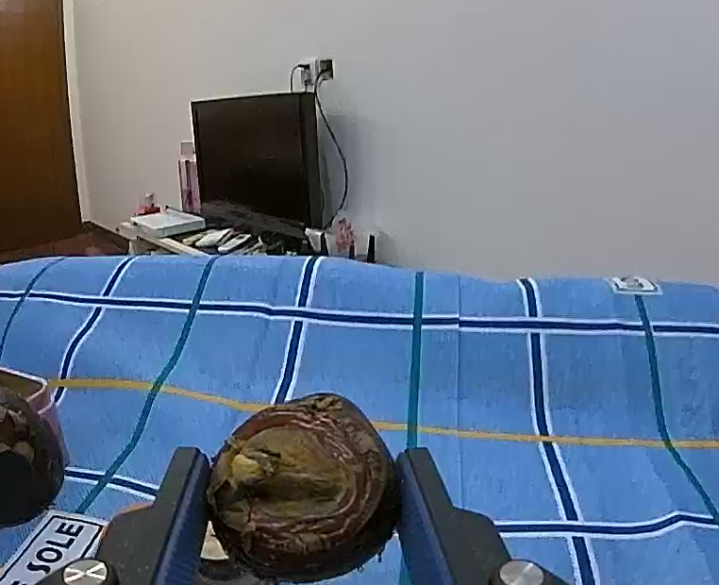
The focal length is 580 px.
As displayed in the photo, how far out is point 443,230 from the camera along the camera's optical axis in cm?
163.2

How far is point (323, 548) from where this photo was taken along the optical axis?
0.326ft

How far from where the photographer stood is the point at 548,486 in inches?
10.42

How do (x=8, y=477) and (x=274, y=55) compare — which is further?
(x=274, y=55)

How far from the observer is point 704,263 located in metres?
1.091

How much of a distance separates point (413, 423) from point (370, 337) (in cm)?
6.9

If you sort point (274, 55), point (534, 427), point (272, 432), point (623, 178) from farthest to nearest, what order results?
point (274, 55), point (623, 178), point (534, 427), point (272, 432)

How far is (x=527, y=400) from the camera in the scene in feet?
1.088

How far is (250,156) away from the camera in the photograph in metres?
2.023

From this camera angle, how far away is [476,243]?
1.553 meters

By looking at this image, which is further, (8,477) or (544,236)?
(544,236)

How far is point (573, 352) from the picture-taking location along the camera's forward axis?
0.341m

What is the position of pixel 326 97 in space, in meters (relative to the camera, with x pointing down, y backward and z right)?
(-0.652, -1.865, -0.103)

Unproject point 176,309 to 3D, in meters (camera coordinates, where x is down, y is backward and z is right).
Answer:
(0.011, -0.396, -0.129)

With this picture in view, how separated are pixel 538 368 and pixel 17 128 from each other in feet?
14.568

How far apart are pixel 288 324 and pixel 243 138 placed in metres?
1.786

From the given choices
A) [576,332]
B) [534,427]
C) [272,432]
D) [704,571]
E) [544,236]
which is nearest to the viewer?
[272,432]

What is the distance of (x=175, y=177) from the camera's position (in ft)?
9.289

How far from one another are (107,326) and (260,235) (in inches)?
64.48

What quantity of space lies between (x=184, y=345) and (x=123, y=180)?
3.415 meters

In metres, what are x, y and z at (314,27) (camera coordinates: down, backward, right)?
(-0.903, -1.828, -0.135)

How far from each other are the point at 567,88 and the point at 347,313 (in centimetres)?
111.8

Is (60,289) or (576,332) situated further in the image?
(60,289)
